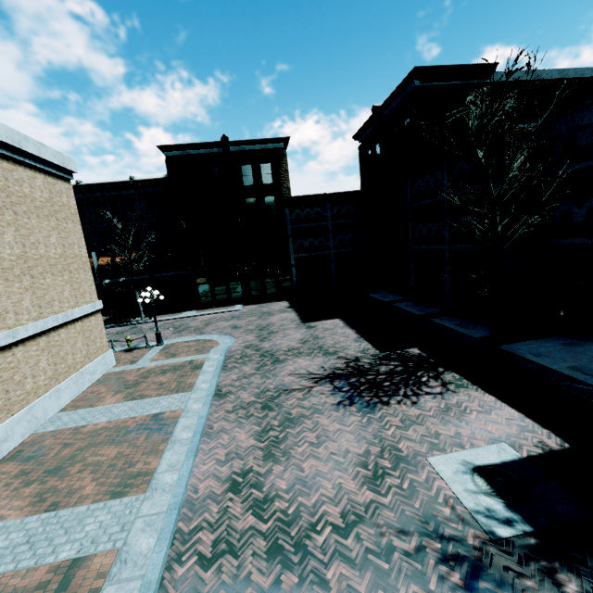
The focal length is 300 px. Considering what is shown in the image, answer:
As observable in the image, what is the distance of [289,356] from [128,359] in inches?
366

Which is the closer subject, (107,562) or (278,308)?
(107,562)

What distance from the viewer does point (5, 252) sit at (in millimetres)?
10000

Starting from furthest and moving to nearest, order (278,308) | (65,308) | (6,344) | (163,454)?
1. (278,308)
2. (65,308)
3. (6,344)
4. (163,454)

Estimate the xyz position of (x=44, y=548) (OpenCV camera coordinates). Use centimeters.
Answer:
(-488, 488, 575)

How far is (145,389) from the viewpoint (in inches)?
488

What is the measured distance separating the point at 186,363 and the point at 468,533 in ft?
42.3

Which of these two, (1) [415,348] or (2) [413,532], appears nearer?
(2) [413,532]

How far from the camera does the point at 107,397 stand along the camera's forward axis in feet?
39.7

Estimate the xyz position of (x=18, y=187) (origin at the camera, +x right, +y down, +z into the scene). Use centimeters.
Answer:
(-1027, -402, 1094)

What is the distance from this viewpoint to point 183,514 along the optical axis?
6.31 m

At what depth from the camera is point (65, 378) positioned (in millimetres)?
12102

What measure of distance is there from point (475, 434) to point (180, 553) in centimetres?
730

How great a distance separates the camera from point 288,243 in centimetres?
2911

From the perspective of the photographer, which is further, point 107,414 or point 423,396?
point 107,414

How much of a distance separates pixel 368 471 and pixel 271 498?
2303mm

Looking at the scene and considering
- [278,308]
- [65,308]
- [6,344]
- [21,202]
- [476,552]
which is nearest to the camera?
[476,552]

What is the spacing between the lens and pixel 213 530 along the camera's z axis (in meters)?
5.88

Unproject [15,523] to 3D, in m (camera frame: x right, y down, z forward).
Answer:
(-6.05, 4.89, 6.38)

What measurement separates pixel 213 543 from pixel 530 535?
18.6 ft

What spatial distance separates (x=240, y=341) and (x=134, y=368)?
569 cm

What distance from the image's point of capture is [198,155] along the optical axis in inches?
1065

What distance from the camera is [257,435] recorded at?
8.73 m
